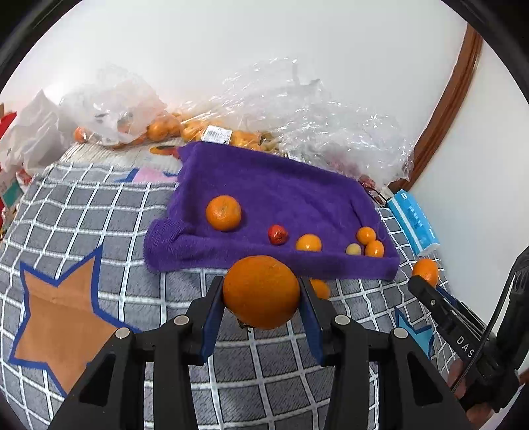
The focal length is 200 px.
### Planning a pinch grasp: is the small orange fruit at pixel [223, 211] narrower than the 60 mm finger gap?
Yes

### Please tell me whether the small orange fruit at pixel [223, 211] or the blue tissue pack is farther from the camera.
The blue tissue pack

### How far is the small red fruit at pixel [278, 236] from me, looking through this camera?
Approximately 241 mm

